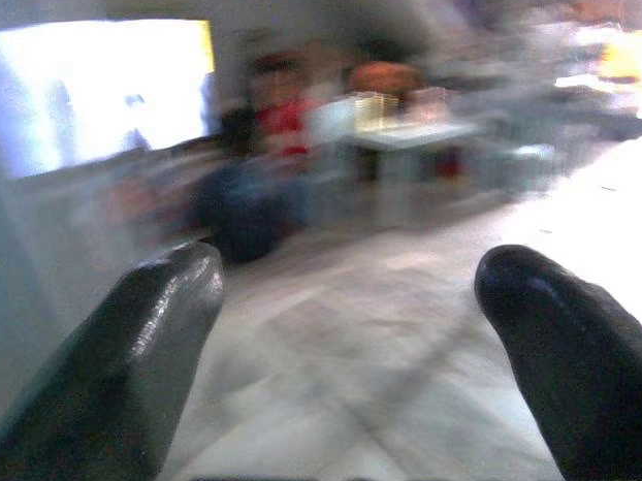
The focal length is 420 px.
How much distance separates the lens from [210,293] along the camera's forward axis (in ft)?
0.296

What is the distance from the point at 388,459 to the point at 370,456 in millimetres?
43

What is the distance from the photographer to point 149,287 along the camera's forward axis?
0.075 m

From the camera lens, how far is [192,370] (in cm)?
8.6

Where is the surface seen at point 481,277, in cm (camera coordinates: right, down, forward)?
(4.0, 0.9, 10.3)

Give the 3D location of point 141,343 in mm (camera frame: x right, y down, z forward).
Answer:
(-29, 16, 67)

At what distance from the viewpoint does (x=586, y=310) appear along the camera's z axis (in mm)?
73

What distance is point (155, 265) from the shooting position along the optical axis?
8.2 cm

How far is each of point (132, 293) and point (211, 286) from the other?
18mm

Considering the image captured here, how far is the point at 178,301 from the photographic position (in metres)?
0.077

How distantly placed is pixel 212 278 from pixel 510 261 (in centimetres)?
6.7

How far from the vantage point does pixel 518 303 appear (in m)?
0.089

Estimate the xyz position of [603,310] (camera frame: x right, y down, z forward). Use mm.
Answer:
(49, 12, 72)

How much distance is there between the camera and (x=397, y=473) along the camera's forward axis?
0.939 meters

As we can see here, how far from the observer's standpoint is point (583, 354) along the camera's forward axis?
7.0cm

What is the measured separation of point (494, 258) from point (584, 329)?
32 mm
